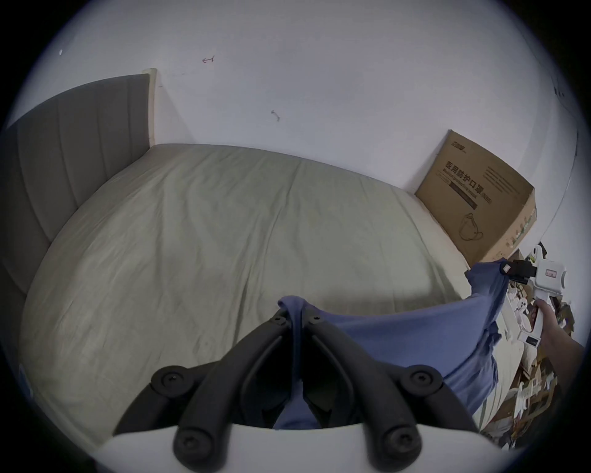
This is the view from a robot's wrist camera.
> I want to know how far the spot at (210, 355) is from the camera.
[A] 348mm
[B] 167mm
B
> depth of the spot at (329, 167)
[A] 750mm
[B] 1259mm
A
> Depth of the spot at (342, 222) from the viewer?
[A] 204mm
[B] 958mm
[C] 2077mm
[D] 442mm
D
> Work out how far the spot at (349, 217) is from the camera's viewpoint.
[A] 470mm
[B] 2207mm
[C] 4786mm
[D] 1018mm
A
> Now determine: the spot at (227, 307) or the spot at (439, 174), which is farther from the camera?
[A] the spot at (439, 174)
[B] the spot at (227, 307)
A
